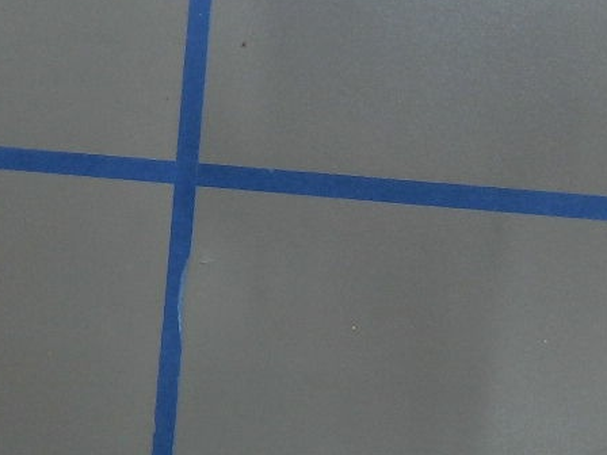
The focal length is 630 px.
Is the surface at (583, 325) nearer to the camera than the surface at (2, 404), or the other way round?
the surface at (583, 325)
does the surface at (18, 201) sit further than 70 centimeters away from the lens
nope
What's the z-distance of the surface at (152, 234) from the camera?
around 28.6 centimeters
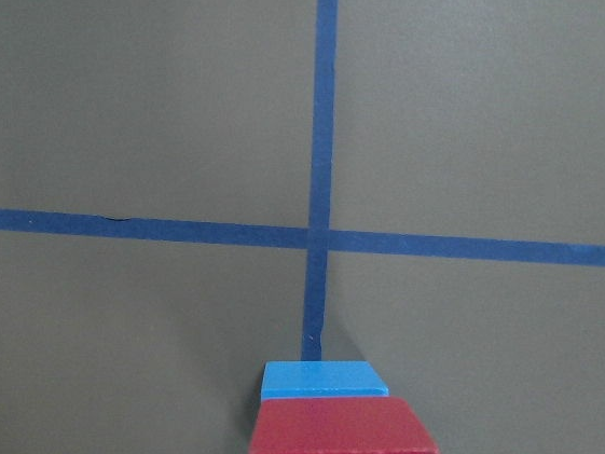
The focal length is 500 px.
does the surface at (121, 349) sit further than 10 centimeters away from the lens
yep
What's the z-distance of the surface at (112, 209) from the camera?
around 24.1 centimeters
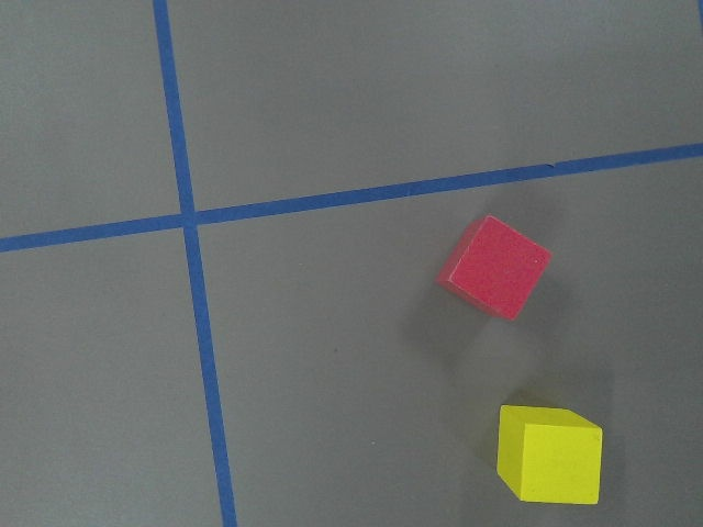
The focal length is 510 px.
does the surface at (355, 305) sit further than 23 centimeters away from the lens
yep
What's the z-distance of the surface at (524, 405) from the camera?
around 37.4 centimeters
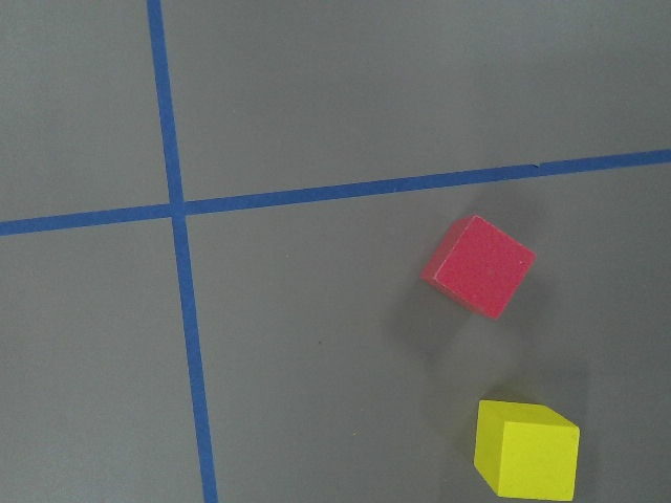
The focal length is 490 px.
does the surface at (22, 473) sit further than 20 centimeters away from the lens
yep
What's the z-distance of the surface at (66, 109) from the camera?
around 35.3 centimeters
